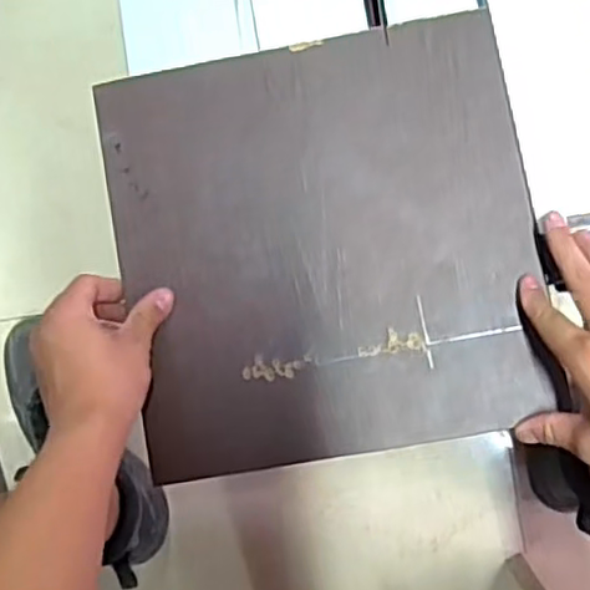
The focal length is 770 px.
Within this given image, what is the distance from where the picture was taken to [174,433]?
22.02 inches

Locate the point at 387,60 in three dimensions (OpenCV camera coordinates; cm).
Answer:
(6.8, -17.2, 56.1)

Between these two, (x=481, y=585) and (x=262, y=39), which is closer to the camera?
(x=262, y=39)

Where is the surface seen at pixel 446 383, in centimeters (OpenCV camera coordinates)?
(10.6, 6.2, 54.5)

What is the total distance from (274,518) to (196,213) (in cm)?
43.3

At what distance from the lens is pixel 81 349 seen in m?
0.491

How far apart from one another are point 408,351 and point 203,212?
18.0 cm

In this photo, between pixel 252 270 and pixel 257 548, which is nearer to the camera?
pixel 252 270

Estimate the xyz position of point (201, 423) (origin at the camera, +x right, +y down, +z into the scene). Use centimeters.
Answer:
(-6.8, 9.2, 56.0)

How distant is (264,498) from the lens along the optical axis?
2.866 ft

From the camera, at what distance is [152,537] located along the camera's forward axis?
0.829 metres

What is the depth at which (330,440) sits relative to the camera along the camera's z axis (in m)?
0.550

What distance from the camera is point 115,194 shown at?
1.891 feet

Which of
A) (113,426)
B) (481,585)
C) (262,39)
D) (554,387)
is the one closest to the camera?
(113,426)

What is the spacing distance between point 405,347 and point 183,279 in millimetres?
167

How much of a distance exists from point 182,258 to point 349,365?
144mm

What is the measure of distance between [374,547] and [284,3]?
0.572 m

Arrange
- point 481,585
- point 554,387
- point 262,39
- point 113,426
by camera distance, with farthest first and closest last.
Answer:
point 481,585
point 262,39
point 554,387
point 113,426

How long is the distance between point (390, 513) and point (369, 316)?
1.245 feet

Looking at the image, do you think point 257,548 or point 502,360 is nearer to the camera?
point 502,360

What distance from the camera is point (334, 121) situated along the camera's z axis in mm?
564

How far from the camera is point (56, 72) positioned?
0.946 metres

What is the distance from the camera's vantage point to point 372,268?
55.2 cm
